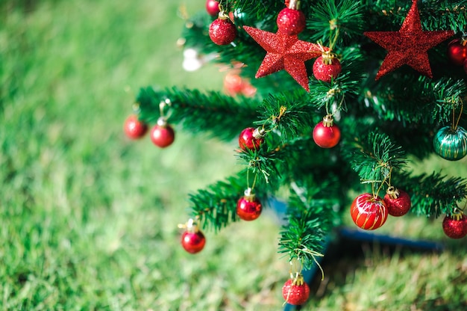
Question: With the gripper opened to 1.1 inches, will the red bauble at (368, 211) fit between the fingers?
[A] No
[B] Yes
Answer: [A]

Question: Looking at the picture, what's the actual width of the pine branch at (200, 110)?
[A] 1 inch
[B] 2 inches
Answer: [B]

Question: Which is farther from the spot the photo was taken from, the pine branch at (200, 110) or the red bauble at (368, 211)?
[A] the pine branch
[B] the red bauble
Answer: [A]

